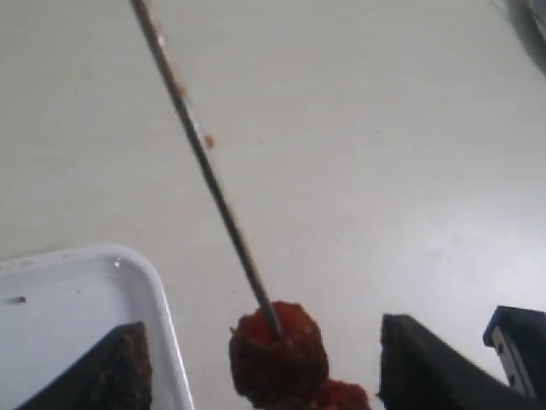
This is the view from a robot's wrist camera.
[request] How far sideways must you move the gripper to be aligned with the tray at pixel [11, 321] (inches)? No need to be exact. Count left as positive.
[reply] 5
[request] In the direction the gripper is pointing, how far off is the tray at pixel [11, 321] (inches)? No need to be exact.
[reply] 5
